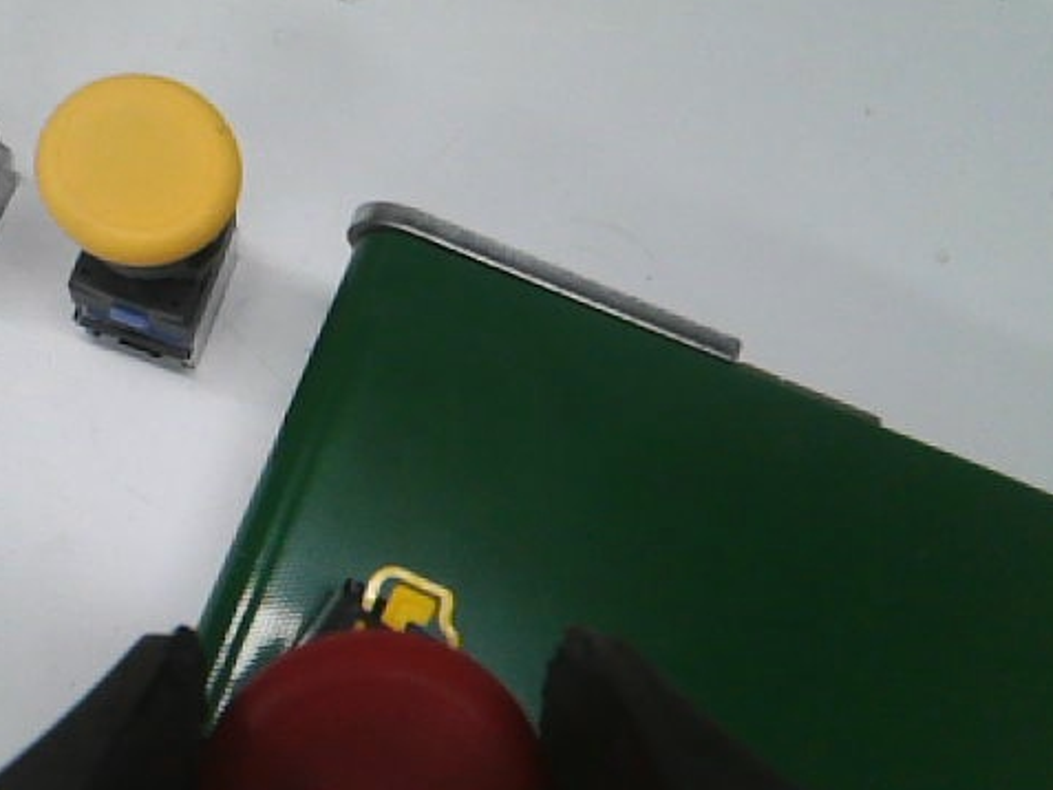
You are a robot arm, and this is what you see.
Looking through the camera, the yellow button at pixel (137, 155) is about 21 centimeters away.
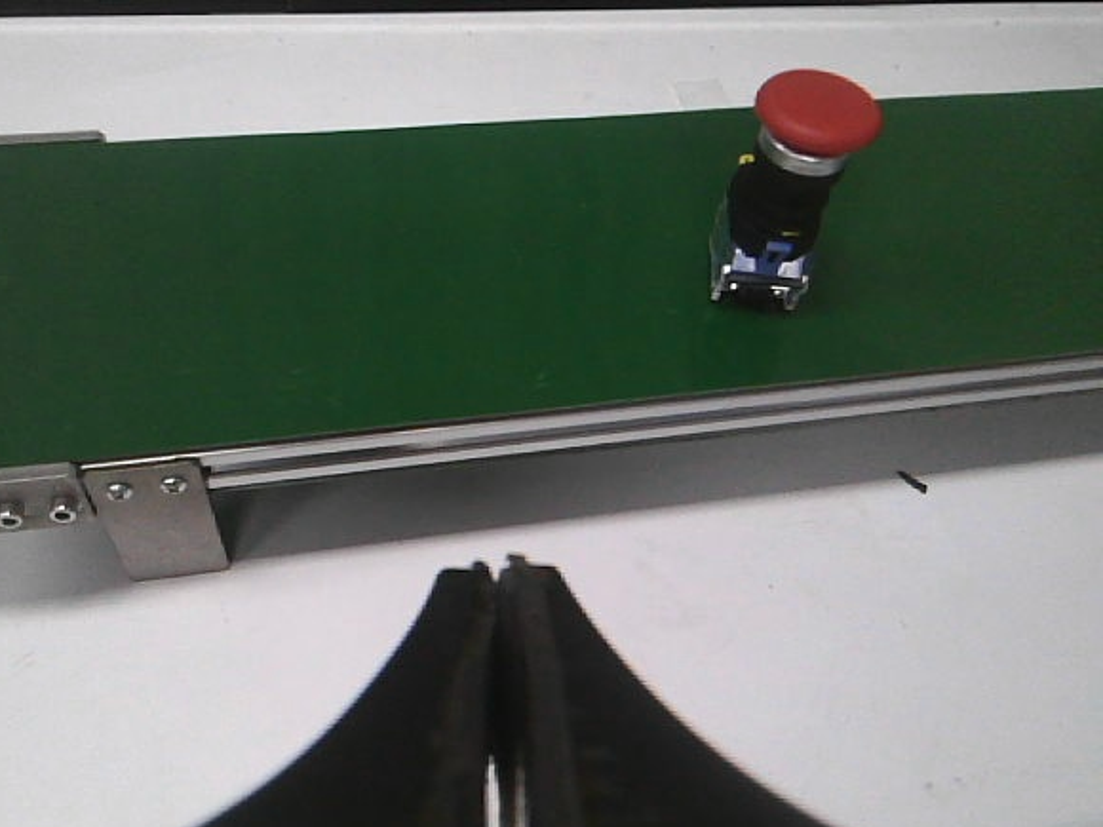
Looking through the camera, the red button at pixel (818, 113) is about 29 centimeters away.
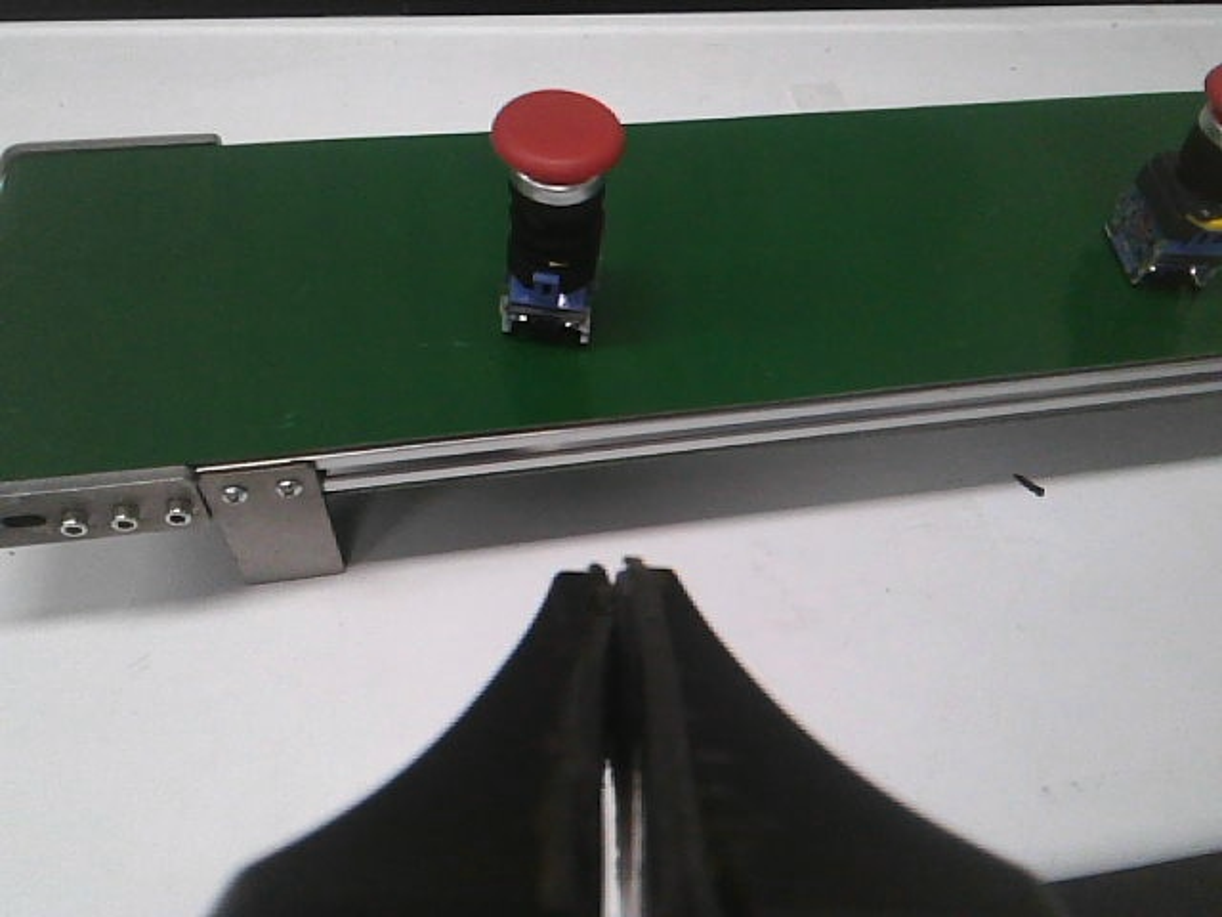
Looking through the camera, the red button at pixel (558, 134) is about 27 centimeters away.
